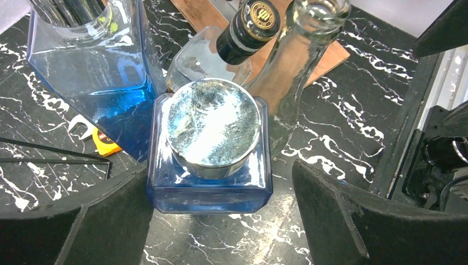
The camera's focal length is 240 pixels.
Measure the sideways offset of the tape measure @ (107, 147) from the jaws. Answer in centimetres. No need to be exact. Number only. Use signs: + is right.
-18

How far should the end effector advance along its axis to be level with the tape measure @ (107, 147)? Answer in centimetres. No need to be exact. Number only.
13

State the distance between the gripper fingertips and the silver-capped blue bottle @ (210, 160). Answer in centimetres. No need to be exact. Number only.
7

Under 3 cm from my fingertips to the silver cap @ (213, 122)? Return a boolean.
false

